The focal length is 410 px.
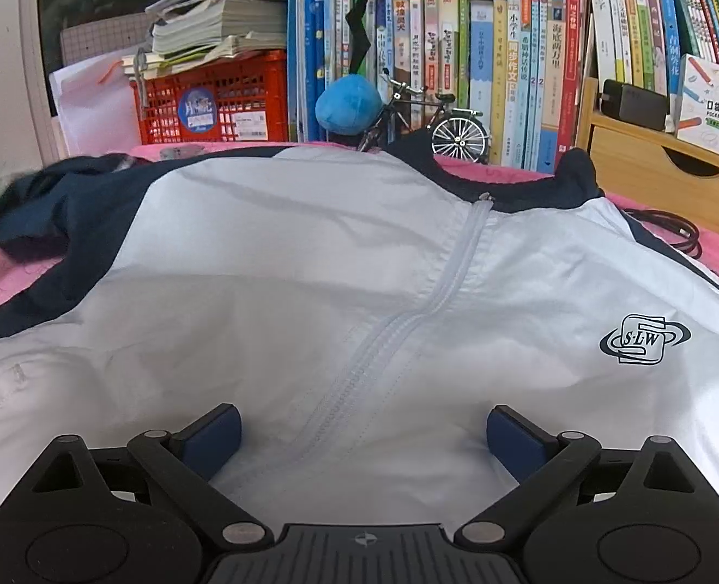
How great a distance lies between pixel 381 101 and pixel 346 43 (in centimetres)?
8.8

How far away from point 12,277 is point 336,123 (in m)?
0.371

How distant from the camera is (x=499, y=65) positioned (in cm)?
39.4

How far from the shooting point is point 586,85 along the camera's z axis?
0.322m

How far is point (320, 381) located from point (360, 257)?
9.9 cm

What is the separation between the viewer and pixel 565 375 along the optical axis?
15.3cm

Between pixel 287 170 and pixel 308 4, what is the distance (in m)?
0.307

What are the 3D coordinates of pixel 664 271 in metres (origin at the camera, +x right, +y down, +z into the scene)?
(0.173, -0.015, 0.188)

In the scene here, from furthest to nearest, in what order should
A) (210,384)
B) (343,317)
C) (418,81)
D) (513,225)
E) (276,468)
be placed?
(418,81), (513,225), (343,317), (210,384), (276,468)

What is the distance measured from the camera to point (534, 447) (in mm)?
94

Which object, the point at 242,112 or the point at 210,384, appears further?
the point at 242,112

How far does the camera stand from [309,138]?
0.510m

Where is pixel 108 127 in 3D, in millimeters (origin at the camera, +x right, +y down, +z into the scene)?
(-448, -302, 594)

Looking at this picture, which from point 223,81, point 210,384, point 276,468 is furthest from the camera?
point 223,81

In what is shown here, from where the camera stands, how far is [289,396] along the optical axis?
134 millimetres

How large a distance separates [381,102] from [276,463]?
427mm

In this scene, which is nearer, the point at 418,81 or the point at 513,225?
the point at 513,225

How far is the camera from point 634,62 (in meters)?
0.320

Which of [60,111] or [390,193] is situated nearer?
[390,193]

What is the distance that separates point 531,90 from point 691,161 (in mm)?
188

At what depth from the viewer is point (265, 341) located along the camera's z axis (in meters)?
0.167

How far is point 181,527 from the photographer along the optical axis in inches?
2.08

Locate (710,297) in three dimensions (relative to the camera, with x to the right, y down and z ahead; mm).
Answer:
(193, -1, 165)
